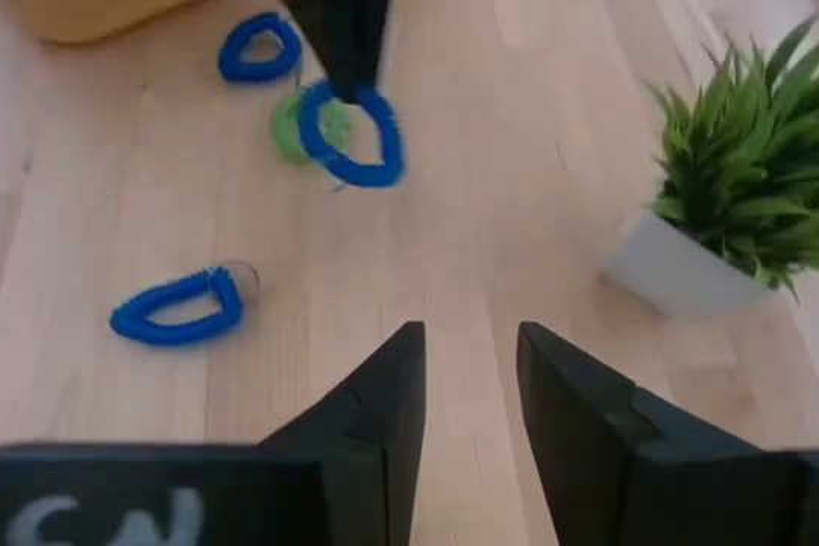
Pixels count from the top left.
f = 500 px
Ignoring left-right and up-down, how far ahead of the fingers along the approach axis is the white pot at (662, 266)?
13.2 centimeters
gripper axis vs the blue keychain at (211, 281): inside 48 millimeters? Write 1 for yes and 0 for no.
0
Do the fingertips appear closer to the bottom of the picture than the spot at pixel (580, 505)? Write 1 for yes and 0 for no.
0
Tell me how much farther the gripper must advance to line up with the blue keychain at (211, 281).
12.5 centimeters
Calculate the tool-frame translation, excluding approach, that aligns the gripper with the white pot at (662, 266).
right: 10.7 centimeters, down: 2.6 centimeters
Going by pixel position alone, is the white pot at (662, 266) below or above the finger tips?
above
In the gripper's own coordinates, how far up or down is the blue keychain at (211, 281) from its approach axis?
down: 3.2 centimeters
